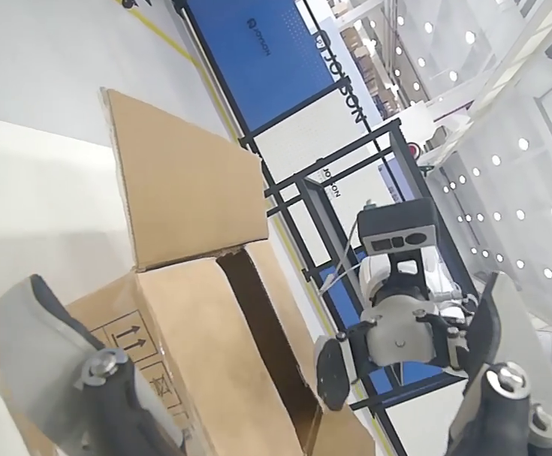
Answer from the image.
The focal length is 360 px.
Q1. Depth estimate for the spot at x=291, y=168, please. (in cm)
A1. 355.7 centimeters

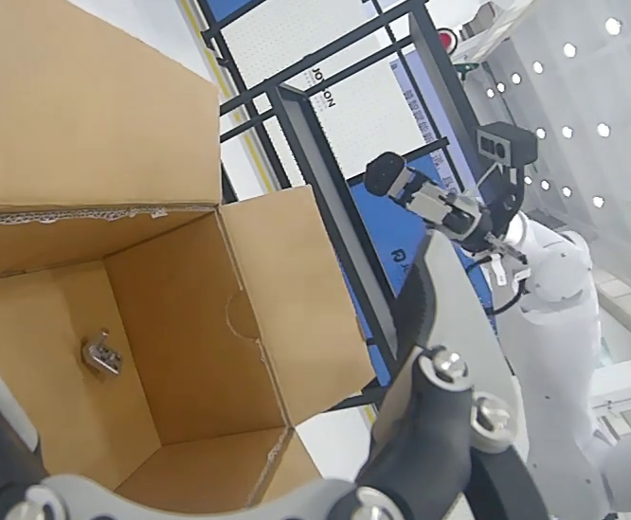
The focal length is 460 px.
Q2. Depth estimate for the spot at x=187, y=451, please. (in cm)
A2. 45.7 centimeters

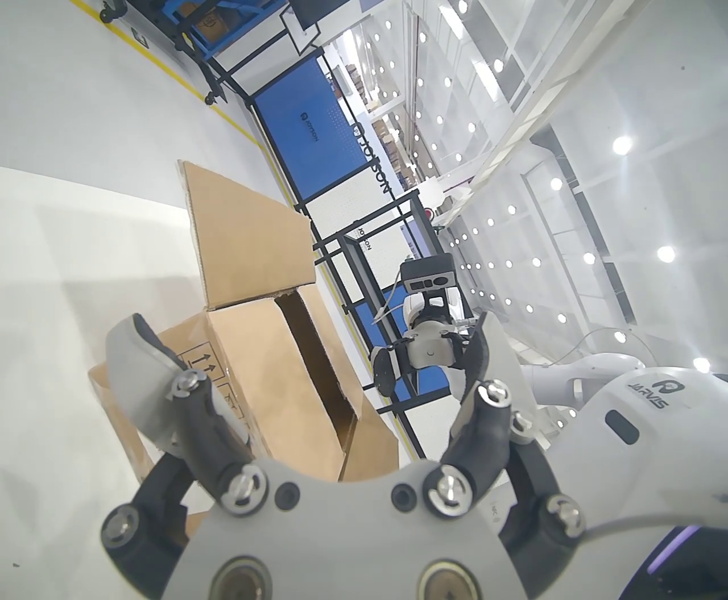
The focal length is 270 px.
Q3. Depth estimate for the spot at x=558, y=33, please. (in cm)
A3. 269.7 centimeters

